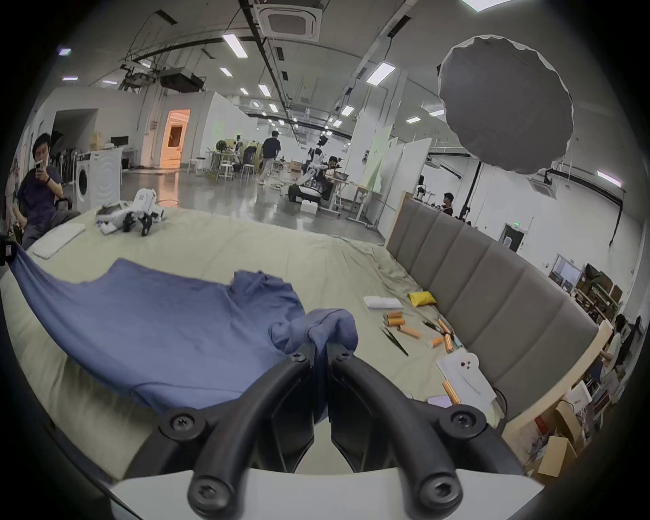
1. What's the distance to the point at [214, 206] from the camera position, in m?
2.598
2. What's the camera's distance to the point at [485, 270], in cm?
49.5
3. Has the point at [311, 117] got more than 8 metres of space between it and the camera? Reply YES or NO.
NO
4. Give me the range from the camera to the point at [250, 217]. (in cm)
253.1
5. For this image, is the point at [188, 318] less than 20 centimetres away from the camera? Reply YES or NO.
NO
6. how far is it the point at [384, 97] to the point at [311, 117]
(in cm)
278.7
